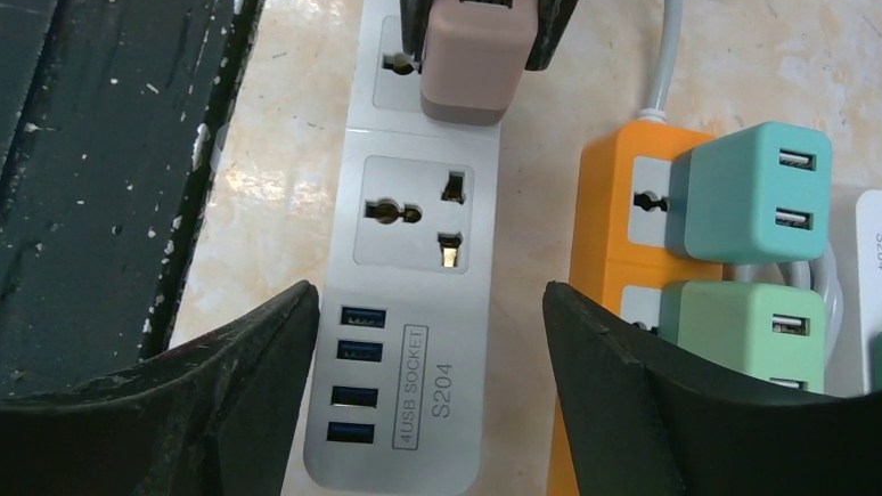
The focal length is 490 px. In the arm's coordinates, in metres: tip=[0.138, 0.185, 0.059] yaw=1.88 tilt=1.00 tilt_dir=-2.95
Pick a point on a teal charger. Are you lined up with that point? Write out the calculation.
Teal charger: pixel (752, 179)
Going straight down, the gripper lands at: (432, 293)
Gap right in the image: about 0.090 m
Gap up in the image: about 0.033 m
Image right, in the arm's axes = (cos(yaw), sin(yaw)) = (cos(1.88), sin(1.88)) = (-0.304, 0.953)
Image up, in the arm's axes = (-sin(yaw), cos(yaw)) = (-0.953, -0.304)
Move = gap right * image right + gap up * image up = 0.090 * (-0.304, 0.953) + 0.033 * (-0.953, -0.304) = (-0.059, 0.076) m
Goal = tip + move = (0.138, 0.185) + (-0.059, 0.076) = (0.079, 0.261) m
Distance to move = sqrt((-0.059)^2 + 0.076^2) = 0.096 m
Lined up (within 0.02 m)? 0.096 >= 0.02, so no
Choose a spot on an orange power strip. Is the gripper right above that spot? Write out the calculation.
Orange power strip: pixel (614, 265)
Going straight down, the gripper lands at: (432, 293)
Gap right in the image: about 0.069 m
Gap up in the image: about 0.009 m
Image right, in the arm's axes = (cos(yaw), sin(yaw)) = (cos(1.88), sin(1.88)) = (-0.304, 0.953)
Image up, in the arm's axes = (-sin(yaw), cos(yaw)) = (-0.953, -0.304)
Move = gap right * image right + gap up * image up = 0.069 * (-0.304, 0.953) + 0.009 * (-0.953, -0.304) = (-0.030, 0.063) m
Goal = tip + move = (0.138, 0.185) + (-0.030, 0.063) = (0.108, 0.248) m
Distance to move = sqrt((-0.030)^2 + 0.063^2) = 0.070 m
Lined up (within 0.02 m)? 0.070 >= 0.02, so no
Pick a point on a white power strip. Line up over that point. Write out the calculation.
White power strip: pixel (393, 438)
Going straight down, the gripper lands at: (432, 293)
Gap right in the image: about -0.012 m
Gap up in the image: about -0.039 m
Image right, in the arm's axes = (cos(yaw), sin(yaw)) = (cos(1.88), sin(1.88)) = (-0.304, 0.953)
Image up, in the arm's axes = (-sin(yaw), cos(yaw)) = (-0.953, -0.304)
Move = gap right * image right + gap up * image up = -0.012 * (-0.304, 0.953) + (-0.039) * (-0.953, -0.304) = (0.041, 0.000) m
Goal = tip + move = (0.138, 0.185) + (0.041, 0.000) = (0.179, 0.185) m
Distance to move = sqrt(0.041^2 + 0.000^2) = 0.041 m
Lined up already (within 0.02 m)? 0.041 >= 0.02, so no
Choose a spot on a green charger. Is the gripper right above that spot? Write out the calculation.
Green charger: pixel (749, 325)
Going straight down, the gripper lands at: (432, 293)
Gap right in the image: about 0.086 m
Gap up in the image: about -0.009 m
Image right, in the arm's axes = (cos(yaw), sin(yaw)) = (cos(1.88), sin(1.88)) = (-0.304, 0.953)
Image up, in the arm's axes = (-sin(yaw), cos(yaw)) = (-0.953, -0.304)
Move = gap right * image right + gap up * image up = 0.086 * (-0.304, 0.953) + (-0.009) * (-0.953, -0.304) = (-0.018, 0.085) m
Goal = tip + move = (0.138, 0.185) + (-0.018, 0.085) = (0.120, 0.270) m
Distance to move = sqrt((-0.018)^2 + 0.085^2) = 0.087 m
Lined up (within 0.02 m)? 0.087 >= 0.02, so no
